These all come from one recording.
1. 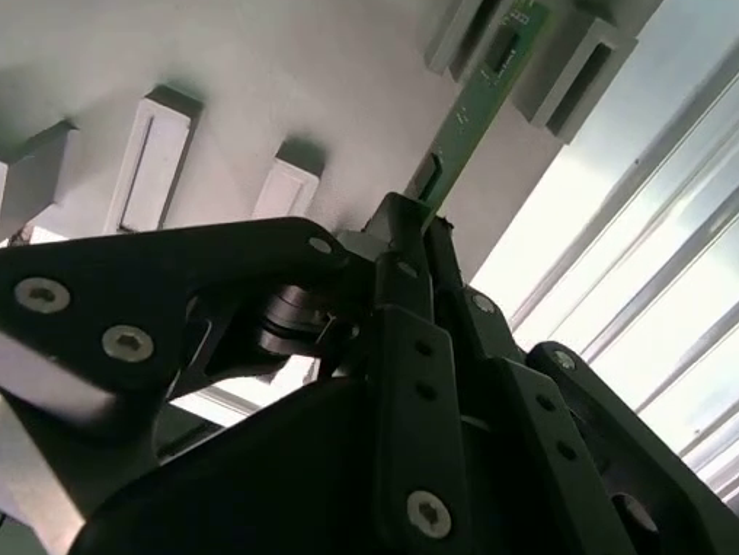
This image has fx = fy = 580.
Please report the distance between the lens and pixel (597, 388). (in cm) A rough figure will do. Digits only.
12
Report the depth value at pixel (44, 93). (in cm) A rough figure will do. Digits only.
20
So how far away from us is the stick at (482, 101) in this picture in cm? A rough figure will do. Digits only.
15
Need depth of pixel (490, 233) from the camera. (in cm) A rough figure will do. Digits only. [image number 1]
22
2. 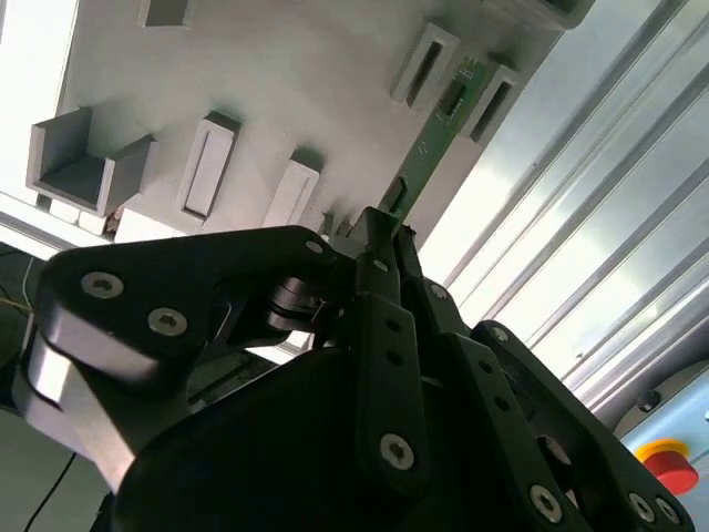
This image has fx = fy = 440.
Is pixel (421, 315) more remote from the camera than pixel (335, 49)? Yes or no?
no
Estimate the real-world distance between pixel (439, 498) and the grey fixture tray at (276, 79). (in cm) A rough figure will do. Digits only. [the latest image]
20
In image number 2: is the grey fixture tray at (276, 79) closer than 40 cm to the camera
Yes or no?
yes
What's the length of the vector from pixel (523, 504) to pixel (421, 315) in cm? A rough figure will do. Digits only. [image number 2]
6
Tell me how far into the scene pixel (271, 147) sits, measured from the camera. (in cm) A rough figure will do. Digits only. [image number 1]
21
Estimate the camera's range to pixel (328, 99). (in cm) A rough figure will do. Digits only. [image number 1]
20
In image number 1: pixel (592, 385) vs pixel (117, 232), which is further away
pixel (117, 232)
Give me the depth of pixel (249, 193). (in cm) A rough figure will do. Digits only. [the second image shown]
25
